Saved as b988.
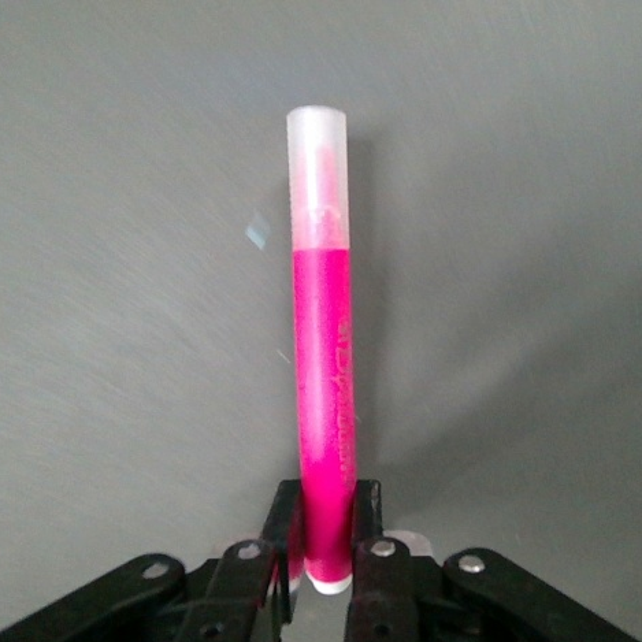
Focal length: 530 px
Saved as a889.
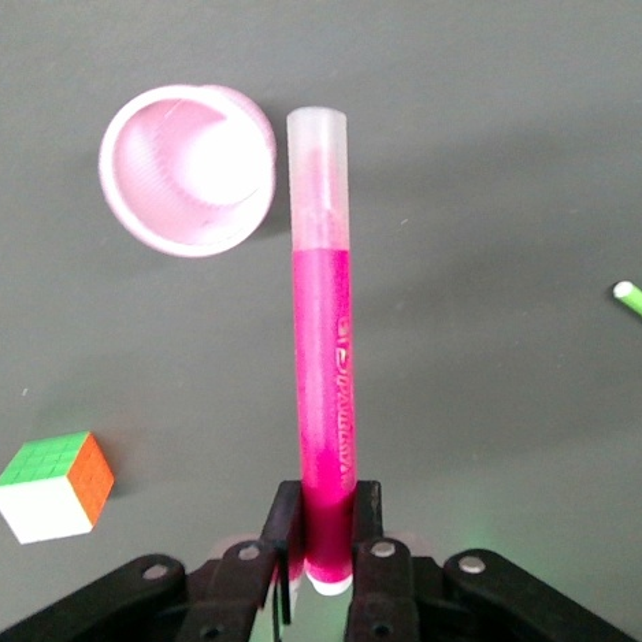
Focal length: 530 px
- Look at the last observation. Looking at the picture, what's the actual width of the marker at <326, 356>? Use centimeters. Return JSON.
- {"answer_cm": 1.6}
